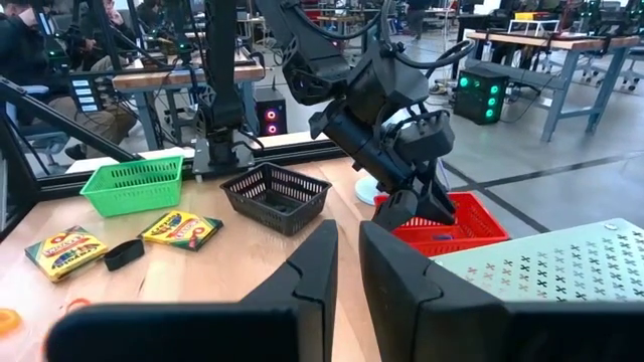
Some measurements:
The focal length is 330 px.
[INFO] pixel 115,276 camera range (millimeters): 439
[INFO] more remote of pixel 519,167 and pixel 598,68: pixel 598,68
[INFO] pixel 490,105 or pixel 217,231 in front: pixel 217,231
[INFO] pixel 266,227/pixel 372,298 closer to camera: pixel 372,298
